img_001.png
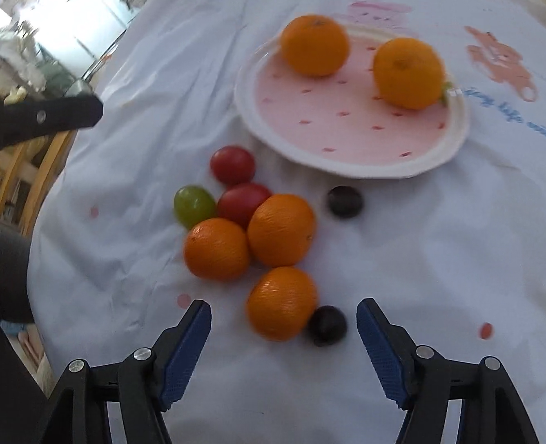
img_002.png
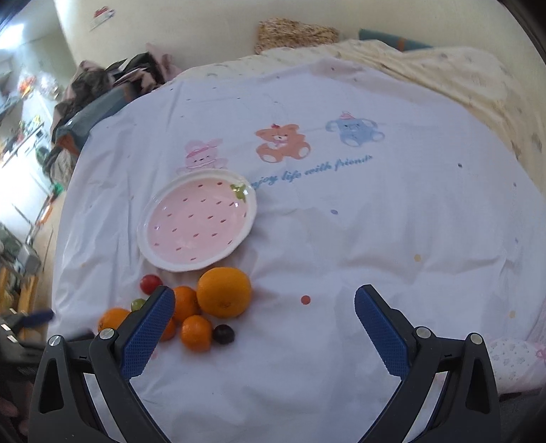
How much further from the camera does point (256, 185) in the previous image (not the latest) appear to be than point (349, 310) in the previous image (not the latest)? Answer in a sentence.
Point (256, 185) in the previous image (not the latest) sits 2.8 centimeters further back.
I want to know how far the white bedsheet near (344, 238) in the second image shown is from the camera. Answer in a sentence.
The white bedsheet near (344, 238) in the second image shown sits about 27.0 centimeters away.
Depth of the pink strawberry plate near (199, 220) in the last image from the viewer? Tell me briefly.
Maybe 33.9 centimeters.
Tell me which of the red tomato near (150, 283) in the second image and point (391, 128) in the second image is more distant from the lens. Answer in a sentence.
Point (391, 128) in the second image is further.
